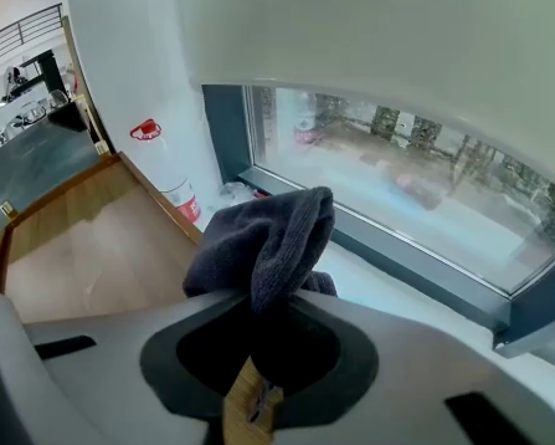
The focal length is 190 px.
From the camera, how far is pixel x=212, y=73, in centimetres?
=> Relative to the camera, pixel x=212, y=73 sits at a depth of 27.2 centimetres.
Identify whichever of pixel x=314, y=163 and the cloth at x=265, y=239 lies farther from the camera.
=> As for pixel x=314, y=163 and the cloth at x=265, y=239, the farther away is pixel x=314, y=163.
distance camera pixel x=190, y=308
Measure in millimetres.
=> In camera coordinates, pixel x=190, y=308 has a depth of 74 millimetres.
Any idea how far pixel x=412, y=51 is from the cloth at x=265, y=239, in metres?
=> The distance of pixel x=412, y=51 from the cloth at x=265, y=239 is about 0.196 metres.
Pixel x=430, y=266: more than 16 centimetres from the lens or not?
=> yep
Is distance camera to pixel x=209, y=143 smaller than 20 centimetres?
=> nope
